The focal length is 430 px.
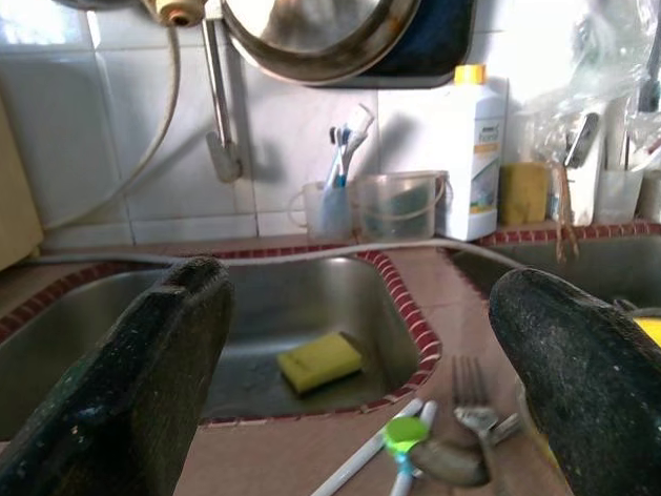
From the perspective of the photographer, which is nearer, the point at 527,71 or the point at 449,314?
the point at 449,314

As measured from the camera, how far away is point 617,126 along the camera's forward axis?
558 mm

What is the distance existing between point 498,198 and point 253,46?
0.41m

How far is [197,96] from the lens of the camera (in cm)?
58.8

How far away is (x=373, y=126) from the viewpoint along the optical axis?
62.1 centimetres

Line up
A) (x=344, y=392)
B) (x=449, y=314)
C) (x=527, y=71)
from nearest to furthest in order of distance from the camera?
1. (x=449, y=314)
2. (x=344, y=392)
3. (x=527, y=71)

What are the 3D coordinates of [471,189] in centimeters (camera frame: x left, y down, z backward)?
(-18.4, -7.7, -55.6)

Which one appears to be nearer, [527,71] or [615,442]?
[615,442]

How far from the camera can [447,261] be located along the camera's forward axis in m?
0.52

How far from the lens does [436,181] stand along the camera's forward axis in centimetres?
56.3

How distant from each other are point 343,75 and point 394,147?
5.41 inches

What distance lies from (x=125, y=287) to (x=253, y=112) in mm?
297

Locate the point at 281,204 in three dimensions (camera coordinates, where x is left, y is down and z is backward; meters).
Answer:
(0.075, -0.066, -0.648)

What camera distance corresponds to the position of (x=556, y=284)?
0.09m

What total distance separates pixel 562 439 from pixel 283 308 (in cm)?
54.1

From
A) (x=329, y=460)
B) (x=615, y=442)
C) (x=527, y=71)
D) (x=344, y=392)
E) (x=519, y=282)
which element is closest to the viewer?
(x=615, y=442)

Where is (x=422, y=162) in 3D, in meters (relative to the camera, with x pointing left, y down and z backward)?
(-0.139, -0.130, -0.641)

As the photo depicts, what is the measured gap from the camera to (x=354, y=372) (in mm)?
566

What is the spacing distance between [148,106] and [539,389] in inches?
24.69

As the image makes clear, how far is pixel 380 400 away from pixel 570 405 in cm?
22.5

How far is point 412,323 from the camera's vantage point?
392 mm

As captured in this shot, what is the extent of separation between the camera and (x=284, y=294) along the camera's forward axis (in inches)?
23.48
